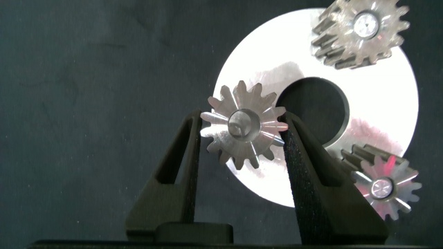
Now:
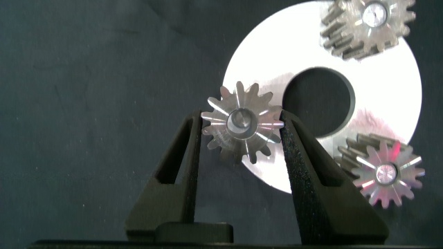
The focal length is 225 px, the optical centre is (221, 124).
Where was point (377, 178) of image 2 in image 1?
[373, 193]
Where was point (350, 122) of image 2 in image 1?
[345, 132]
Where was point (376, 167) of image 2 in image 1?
[371, 181]
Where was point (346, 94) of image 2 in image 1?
[340, 104]
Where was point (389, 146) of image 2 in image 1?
[384, 160]
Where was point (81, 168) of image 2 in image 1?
[73, 185]
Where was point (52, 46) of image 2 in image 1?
[37, 63]
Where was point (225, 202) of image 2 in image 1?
[220, 215]
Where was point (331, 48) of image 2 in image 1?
[324, 58]
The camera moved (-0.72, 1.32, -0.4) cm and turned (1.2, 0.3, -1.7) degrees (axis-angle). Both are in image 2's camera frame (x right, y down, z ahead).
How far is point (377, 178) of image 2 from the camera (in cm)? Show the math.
Same point in image 1: (373, 193)
Lens distortion: small
Without the rotation = (373, 193) rotated by (-1.2, -0.3, 1.7) degrees = (370, 202)
Shift in y = 202 − 178 = 24 px
Pixels from centre = 202 − 124 = 78 px
Depth = (focal length × move down − pixels from centre × move ahead) ÷ shift = (225 × 1.32 − 78 × (-0.4)) ÷ 24 = (297 − (-31.2)) ÷ 24 = 328.2 ÷ 24 = 13.7 cm
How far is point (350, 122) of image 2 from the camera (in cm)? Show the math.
Same point in image 1: (345, 132)
Lens distortion: small
Without the rotation = (345, 132) rotated by (-1.2, -0.3, 1.7) degrees = (343, 140)
Shift in y = 140 − 122 = 18 px
Pixels from centre = 140 − 124 = 16 px
Depth = (focal length × move down − pixels from centre × move ahead) ÷ shift = (225 × 1.32 − 16 × (-0.4)) ÷ 18 = (297 − (-6.4)) ÷ 18 = 303.4 ÷ 18 = 16.9 cm
